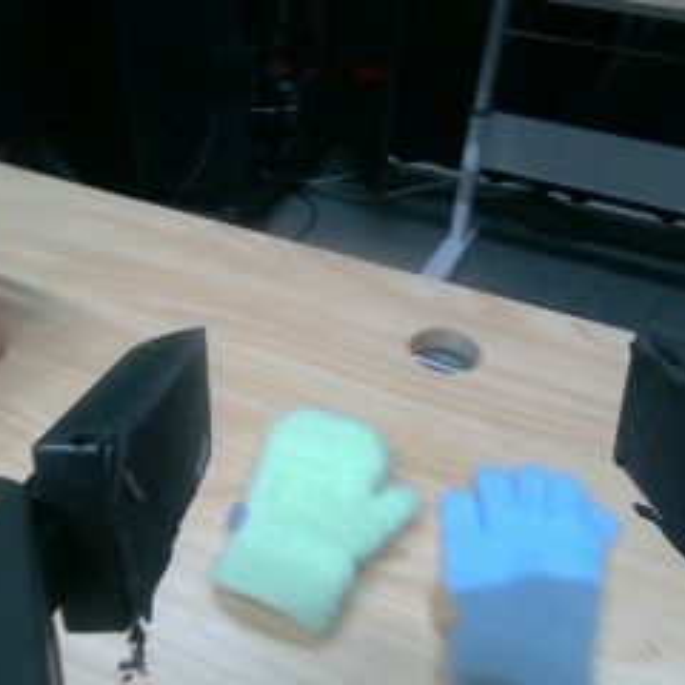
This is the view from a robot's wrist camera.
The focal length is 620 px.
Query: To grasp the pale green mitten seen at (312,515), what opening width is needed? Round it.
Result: Approx. 7 cm
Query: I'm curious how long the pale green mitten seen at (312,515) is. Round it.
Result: Approx. 10 cm
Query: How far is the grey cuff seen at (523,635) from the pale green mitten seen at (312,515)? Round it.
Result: Approx. 10 cm
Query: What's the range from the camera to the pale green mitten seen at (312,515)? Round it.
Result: Approx. 29 cm
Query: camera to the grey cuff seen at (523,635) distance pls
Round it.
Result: Approx. 26 cm
